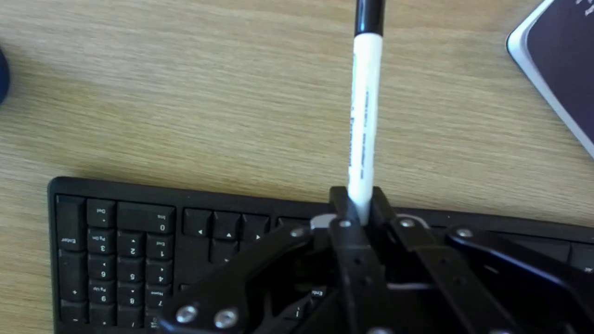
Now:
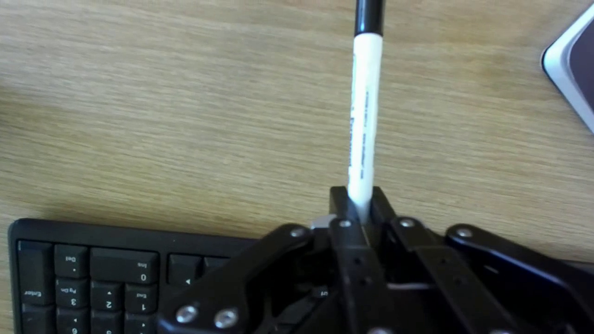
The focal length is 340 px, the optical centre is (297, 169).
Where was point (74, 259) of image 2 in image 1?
[104, 211]
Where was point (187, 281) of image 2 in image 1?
[199, 231]
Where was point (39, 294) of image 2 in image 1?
[73, 241]
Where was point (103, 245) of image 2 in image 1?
[128, 199]
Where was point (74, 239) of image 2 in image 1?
[103, 195]
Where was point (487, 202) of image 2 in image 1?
[459, 169]
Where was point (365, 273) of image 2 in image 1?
on the gripper
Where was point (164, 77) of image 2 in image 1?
[180, 56]
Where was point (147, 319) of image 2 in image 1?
[165, 265]
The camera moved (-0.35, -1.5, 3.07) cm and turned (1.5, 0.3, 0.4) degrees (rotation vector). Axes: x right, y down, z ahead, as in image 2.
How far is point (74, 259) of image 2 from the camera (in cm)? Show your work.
Same point in image 1: (104, 211)
Lens distortion: small
Corrected for the turn = (104, 211) rotated by (-1.5, -0.3, -0.4) degrees = (101, 222)
Parallax in y = 222 - 259 = -37 px
Pixels from centre = 222 - 169 = 53 px
Depth = (focal length · move down - pixels from centre · move ahead) / parallax = (340 · (-1.5) - 53 · 3.07) / (-37) = (-510 - 162.71) / (-37) = -672.71 / (-37) = 18.2 cm
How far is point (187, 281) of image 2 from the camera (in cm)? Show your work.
Same point in image 1: (199, 231)
Lens distortion: small
Corrected for the turn = (199, 231) rotated by (-1.5, -0.3, -0.4) degrees = (197, 241)
Parallax in y = 241 - 281 = -40 px
Pixels from centre = 241 - 169 = 72 px
Depth = (focal length · move down - pixels from centre · move ahead) / parallax = (340 · (-1.5) - 72 · 3.07) / (-40) = (-510 - 221.04) / (-40) = -731.04 / (-40) = 18.3 cm
